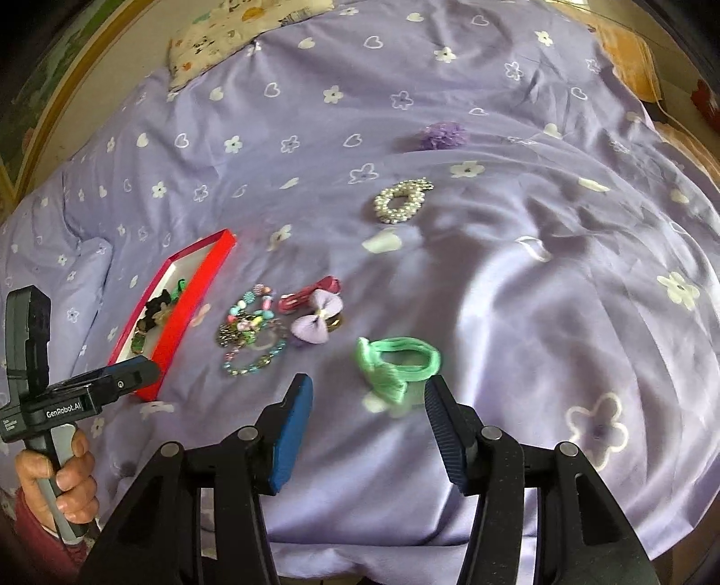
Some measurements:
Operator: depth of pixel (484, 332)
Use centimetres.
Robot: 15.3
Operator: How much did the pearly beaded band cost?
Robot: The photo can't tell me that.
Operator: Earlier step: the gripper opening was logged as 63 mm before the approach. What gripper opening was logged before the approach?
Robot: 63 mm
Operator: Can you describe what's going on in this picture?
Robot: Black gripper jaws face a purple patterned bedspread scattered with hair accessories and beaded jewellery beside a red-edged box, while a hand at the left holds another black device.
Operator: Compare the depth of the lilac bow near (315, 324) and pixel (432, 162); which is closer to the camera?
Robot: lilac bow near (315, 324)
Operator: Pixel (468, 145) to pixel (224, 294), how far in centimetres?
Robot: 38.4
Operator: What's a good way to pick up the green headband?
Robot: Pinch its soft fabric gently and lift it straight up so it doesn't drag the bedspread.
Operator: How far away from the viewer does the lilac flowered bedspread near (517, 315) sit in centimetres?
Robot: 15.7
